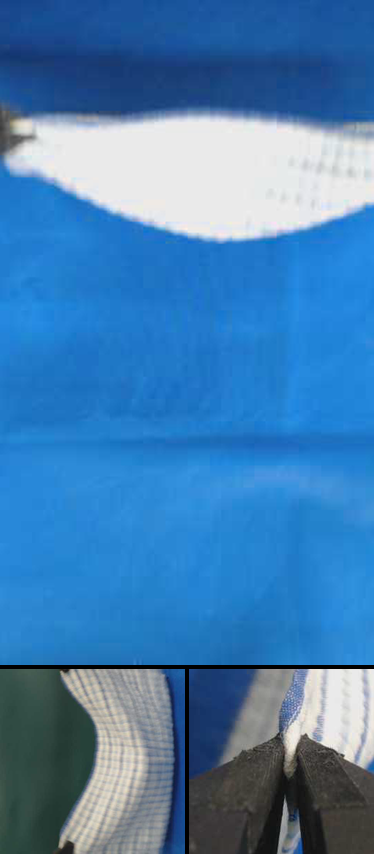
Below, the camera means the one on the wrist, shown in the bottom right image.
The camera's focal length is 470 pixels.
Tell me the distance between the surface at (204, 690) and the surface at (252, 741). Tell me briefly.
Straight line: 7.2 cm.
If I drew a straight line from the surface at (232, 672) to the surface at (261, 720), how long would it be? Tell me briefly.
That's roughly 6.1 cm.
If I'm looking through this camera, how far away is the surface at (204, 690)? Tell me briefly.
Maybe 40.0 cm.
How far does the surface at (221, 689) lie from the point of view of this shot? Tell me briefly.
About 39.8 cm.
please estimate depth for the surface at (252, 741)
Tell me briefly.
36.6 cm from the camera.
